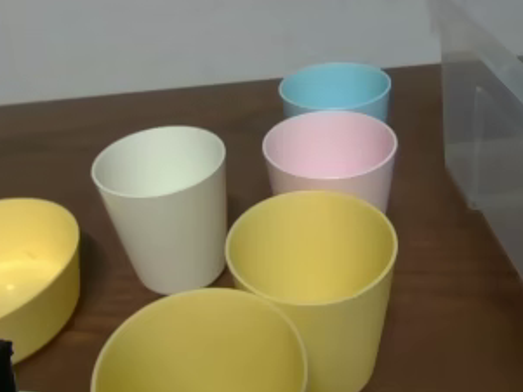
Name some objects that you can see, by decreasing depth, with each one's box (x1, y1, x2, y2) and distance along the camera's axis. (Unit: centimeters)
1. light blue cup: [280, 62, 391, 121]; 41.1 cm
2. white cup: [92, 127, 226, 295]; 36.9 cm
3. pink cup: [262, 111, 398, 212]; 35.2 cm

